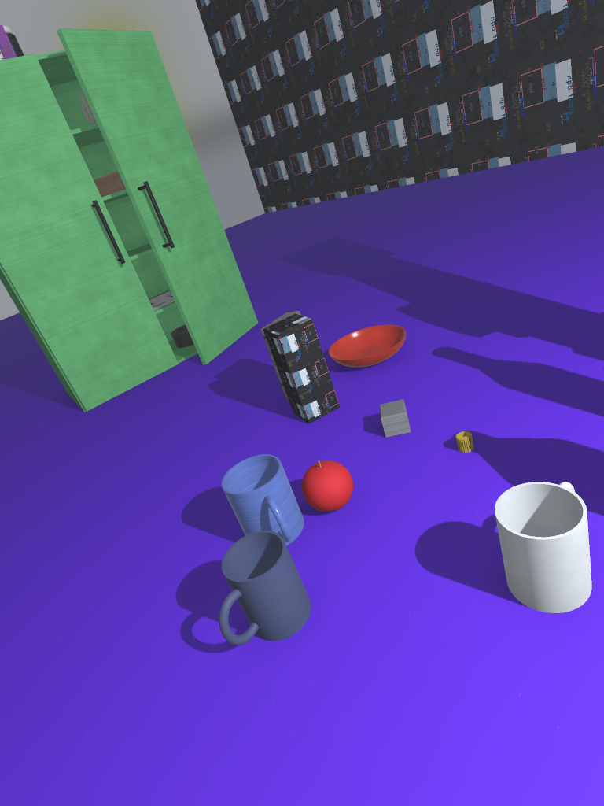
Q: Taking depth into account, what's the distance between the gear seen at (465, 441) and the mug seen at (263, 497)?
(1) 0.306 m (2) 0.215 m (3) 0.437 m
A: 1
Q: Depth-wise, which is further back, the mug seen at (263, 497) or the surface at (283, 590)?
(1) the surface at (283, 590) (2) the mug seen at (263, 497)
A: 2
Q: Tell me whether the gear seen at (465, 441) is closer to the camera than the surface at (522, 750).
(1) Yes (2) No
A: 2
